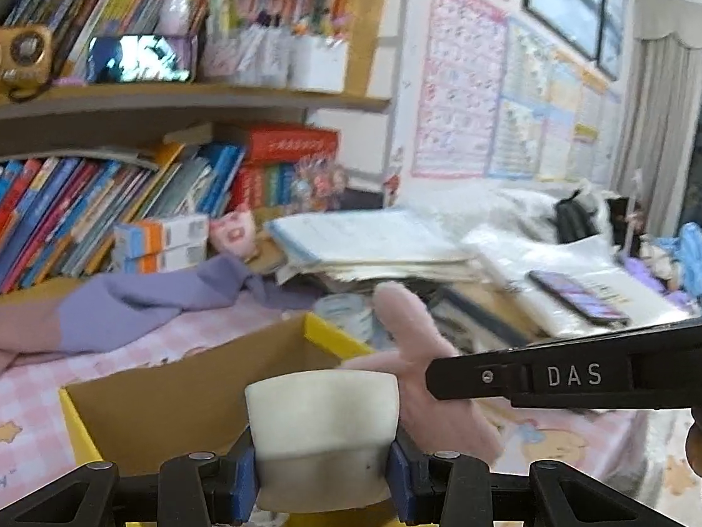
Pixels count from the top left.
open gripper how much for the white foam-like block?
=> The white foam-like block: about 3.9 centimetres.
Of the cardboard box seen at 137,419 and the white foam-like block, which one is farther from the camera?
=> Looks like the cardboard box.
